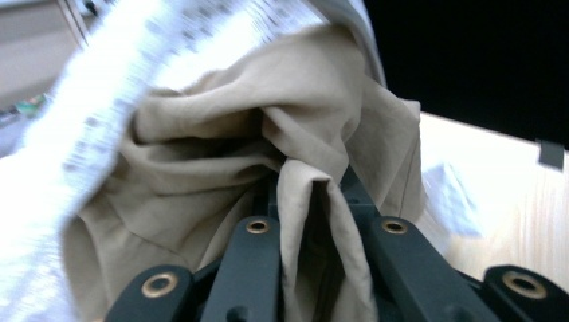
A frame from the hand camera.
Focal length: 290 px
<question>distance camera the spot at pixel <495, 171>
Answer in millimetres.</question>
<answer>Roughly 317 millimetres.</answer>
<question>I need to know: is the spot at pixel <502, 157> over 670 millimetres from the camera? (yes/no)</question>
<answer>No.</answer>
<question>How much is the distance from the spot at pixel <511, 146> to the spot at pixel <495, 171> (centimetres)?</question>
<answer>Roughly 5.4 centimetres.</answer>
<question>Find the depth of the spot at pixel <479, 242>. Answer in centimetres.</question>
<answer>Roughly 25.0 centimetres.</answer>
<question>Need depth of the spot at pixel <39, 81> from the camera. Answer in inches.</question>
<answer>Roughly 44.2 inches.</answer>
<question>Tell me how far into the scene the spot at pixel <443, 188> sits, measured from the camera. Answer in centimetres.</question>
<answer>Roughly 30.2 centimetres.</answer>
